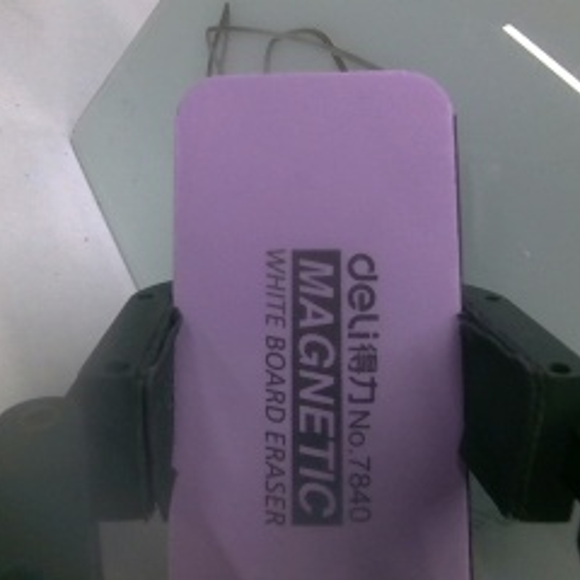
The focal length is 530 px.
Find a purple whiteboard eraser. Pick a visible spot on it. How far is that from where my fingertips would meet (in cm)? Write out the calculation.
Where the fingertips would meet: pixel (306, 320), depth: about 11.2 cm
Purple whiteboard eraser: pixel (320, 494), depth: about 8.2 cm
Forward = object depth - fingertip depth = 8.2 - 11.2 = -3.0 cm
Right of the fingertips: about 0.0 cm
Down from the fingertips: about 2.5 cm
Straight-line distance = sqrt(forward^2 + right^2 + down^2) = sqrt((-3.0)^2 + 0.0^2 + 2.5^2) = 3.9 cm
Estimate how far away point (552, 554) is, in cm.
8.0
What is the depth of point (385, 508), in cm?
8.1
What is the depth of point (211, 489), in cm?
8.5
